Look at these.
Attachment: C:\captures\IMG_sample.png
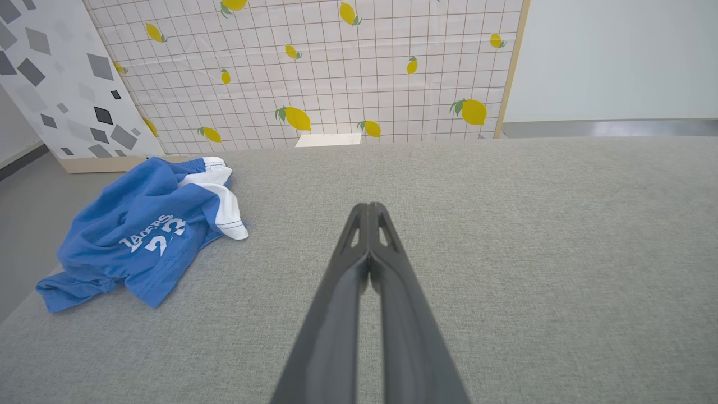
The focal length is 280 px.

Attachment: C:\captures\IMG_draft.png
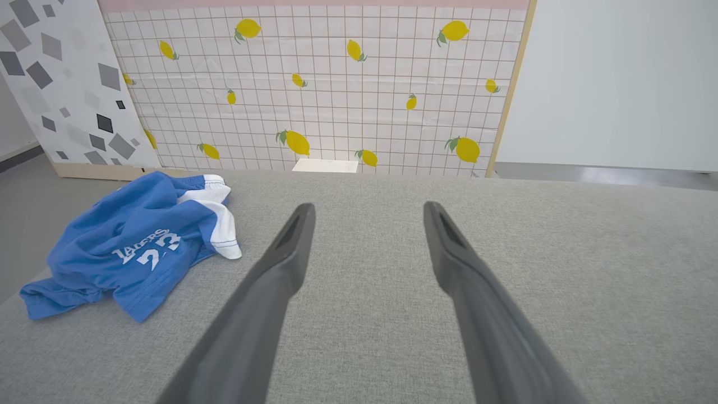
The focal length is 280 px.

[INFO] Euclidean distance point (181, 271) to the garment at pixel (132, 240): 5 cm.
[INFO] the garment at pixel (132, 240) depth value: 24 cm.
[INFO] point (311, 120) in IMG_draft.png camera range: 91 cm.
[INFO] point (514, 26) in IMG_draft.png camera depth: 72 cm.
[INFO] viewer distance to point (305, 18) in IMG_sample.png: 75 cm.
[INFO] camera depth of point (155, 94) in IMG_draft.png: 90 cm.
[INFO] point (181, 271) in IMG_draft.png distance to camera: 26 cm.
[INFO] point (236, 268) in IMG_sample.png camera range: 26 cm.
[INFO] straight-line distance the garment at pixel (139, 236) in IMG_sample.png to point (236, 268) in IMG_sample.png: 9 cm.
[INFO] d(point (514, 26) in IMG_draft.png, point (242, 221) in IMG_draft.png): 84 cm.
